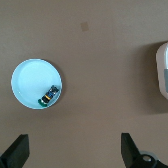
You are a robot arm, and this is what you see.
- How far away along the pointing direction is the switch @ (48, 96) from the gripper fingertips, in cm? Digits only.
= 37.8
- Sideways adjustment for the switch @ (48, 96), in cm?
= left: 12.2
